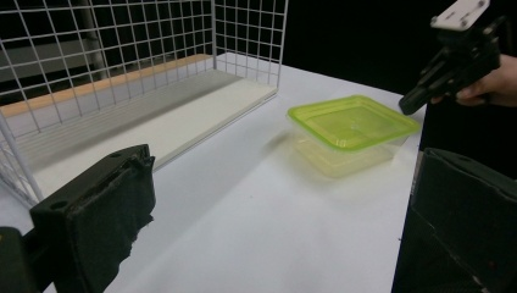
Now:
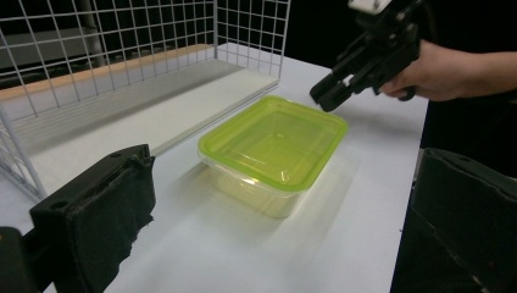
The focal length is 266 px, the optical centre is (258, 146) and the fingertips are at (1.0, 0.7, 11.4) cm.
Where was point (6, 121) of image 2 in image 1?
[10, 138]
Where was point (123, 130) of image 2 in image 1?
[125, 143]
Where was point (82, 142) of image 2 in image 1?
[84, 156]
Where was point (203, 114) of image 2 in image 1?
[203, 125]
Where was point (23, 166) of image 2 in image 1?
[27, 183]
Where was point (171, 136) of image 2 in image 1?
[172, 148]
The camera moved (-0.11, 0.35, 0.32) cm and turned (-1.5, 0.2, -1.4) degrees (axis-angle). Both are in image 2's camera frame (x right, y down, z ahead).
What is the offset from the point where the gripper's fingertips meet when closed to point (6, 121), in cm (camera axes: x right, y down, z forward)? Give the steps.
Same point in image 1: (10, 138)
Lens distortion: small
Without the rotation = (10, 138) rotated by (1.5, -0.2, 1.4) degrees = (8, 125)
Disparity in y = 125 − 121 = 4 px, too small to triangulate
Depth by eye ≈ 16.9 cm
Right of the camera ≈ -16.2 cm
Down from the camera ≈ -1.6 cm
From the fingertips = (right, down, depth) − fingertips = (-16.2, -1.6, 16.9) − (1.0, 0.7, 11.4) = (-17.2, -2.3, 5.5) cm
Would closing now pinch that exact spot? no
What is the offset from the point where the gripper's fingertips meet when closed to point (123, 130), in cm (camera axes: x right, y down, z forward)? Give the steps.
Same point in image 1: (125, 143)
Lens distortion: small
Without the rotation = (125, 143) rotated by (1.5, -0.2, 1.4) degrees = (124, 133)
Disparity in y = 133 − 130 = 3 px, too small to triangulate
Depth by eye ≈ 31.1 cm
Right of the camera ≈ -15.9 cm
Down from the camera ≈ -2.0 cm
From the fingertips = (right, down, depth) − fingertips = (-15.9, -2.0, 31.1) − (1.0, 0.7, 11.4) = (-16.9, -2.7, 19.7) cm
Would closing now pinch that exact spot? no
